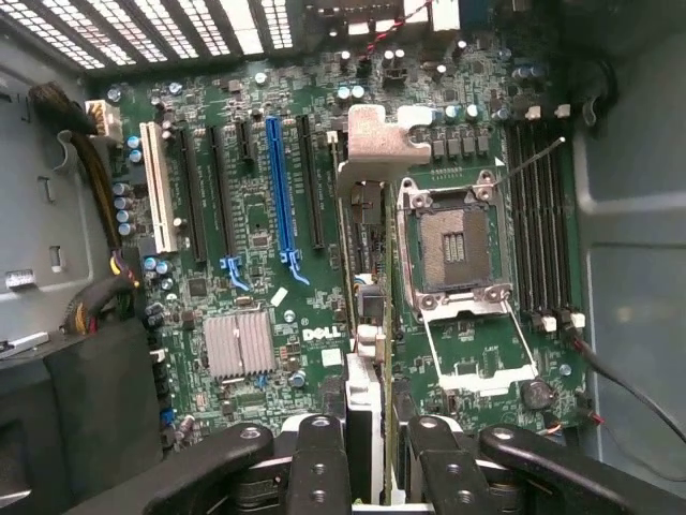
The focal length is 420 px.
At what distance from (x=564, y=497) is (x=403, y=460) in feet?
0.128

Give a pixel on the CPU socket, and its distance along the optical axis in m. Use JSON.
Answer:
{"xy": [455, 243], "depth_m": 0.298}

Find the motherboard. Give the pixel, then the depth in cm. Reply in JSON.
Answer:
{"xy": [257, 267], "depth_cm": 29.5}

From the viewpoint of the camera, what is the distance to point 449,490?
0.076 metres

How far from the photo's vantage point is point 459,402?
12.10 inches

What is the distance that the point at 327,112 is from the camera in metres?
0.291

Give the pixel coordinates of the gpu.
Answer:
(368,259)

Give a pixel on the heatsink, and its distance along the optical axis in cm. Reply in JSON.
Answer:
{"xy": [237, 343], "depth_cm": 29.0}

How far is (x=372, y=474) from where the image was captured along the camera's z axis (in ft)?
0.400

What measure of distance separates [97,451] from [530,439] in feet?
0.674

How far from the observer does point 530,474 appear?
91mm

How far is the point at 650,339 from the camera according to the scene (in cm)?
24.5

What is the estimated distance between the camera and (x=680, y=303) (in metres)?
0.222

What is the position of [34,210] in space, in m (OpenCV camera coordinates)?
(-0.162, -0.027, 0.220)

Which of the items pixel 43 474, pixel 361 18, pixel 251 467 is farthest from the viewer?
pixel 361 18

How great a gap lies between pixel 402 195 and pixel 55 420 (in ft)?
0.762

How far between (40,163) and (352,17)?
0.206 meters

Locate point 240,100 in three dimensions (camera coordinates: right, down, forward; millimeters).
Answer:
(-69, -111, 288)

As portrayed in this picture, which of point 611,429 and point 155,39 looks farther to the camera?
point 611,429

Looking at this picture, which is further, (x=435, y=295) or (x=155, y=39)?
(x=435, y=295)

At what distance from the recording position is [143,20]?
223mm
